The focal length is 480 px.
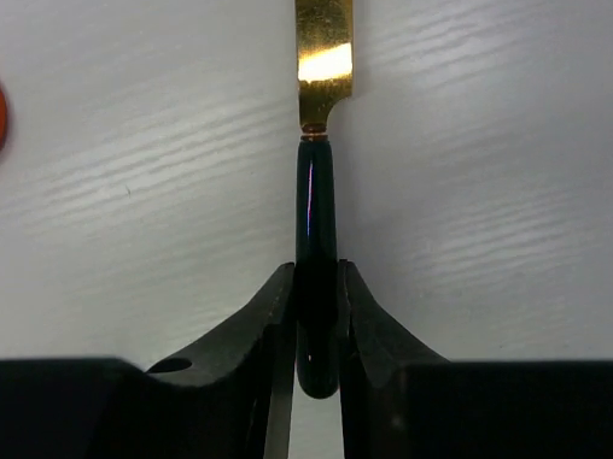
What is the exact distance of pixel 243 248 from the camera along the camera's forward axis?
6.31 inches

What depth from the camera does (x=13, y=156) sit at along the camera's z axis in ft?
0.527

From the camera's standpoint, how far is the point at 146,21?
0.145 m

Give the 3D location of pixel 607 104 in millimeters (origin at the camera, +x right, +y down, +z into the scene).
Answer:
(91, -38, 136)

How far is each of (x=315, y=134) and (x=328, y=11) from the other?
1.34 inches

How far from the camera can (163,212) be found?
160mm

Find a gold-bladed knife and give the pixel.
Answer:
(321, 40)

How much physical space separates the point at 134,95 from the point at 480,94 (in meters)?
0.107

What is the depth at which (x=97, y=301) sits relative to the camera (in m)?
0.171

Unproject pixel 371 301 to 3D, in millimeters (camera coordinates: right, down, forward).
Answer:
(15, 16, 107)

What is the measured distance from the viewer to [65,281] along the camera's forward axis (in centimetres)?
17.0

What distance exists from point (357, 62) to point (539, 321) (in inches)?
4.08

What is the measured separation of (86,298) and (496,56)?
15.7 cm

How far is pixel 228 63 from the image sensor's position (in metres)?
0.146

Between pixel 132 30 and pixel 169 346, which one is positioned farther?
pixel 169 346

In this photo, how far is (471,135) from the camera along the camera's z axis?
14.3cm
